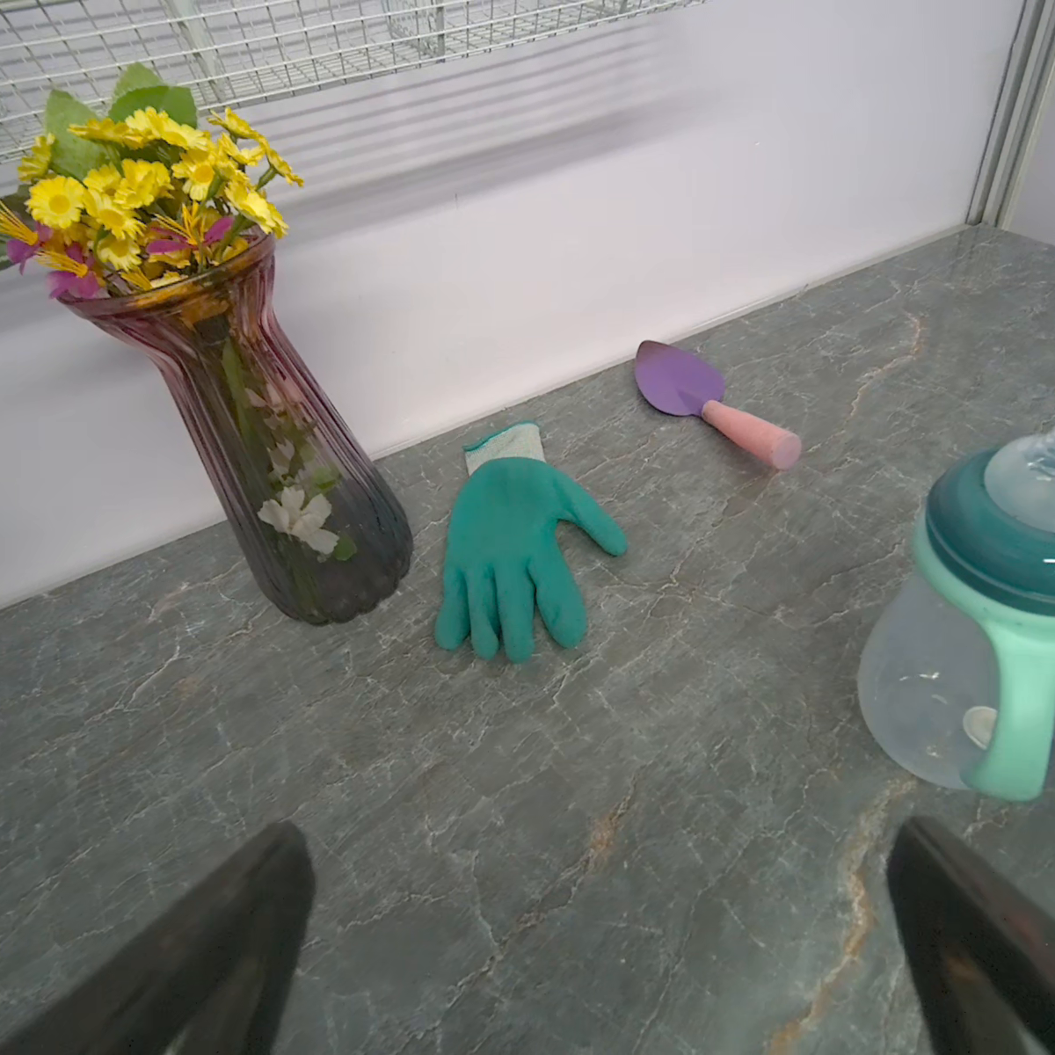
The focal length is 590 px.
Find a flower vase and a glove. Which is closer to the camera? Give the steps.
Flower vase: at (312, 511), depth ≈ 35.0 cm
Glove: at (505, 569), depth ≈ 38.5 cm
Comparison: 35.0 < 38.5
Closer: flower vase
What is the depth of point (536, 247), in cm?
52.3
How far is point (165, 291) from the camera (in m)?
0.262
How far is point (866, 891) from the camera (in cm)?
25.4
